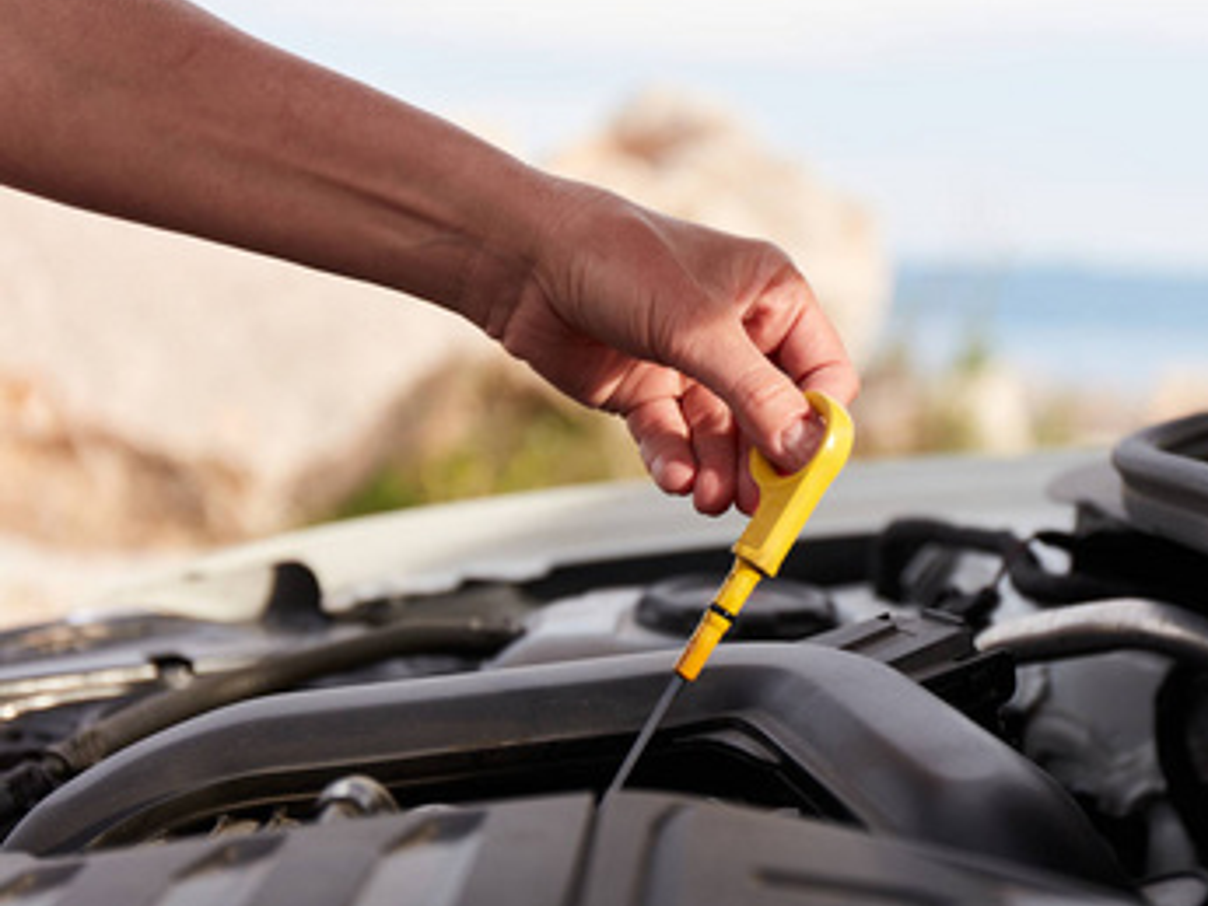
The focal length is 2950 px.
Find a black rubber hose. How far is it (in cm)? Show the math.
Position in the image: (264, 683)
Opposite edges: (47, 753), (516, 631)
Span in the image = √((516 − 47)² + (753 − 631)²) = 485 px
Real span ≈ 18.9 cm
Distance = focal length × real span / span in the image = 2950 × 18.9 / 485 = 115.0 cm
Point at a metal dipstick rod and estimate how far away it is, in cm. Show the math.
Position in the image: (754, 557)
Opposite edges: (604, 799), (842, 407)
Span in the image = √((842 − 604)² + (799 − 407)²) = 459 px
Real span ≈ 15.6 cm
Distance = focal length × real span / span in the image = 2950 × 15.6 / 459 = 100.3 cm
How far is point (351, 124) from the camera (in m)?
1.080
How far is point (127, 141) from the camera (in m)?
1.065
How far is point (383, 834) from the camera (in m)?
0.828
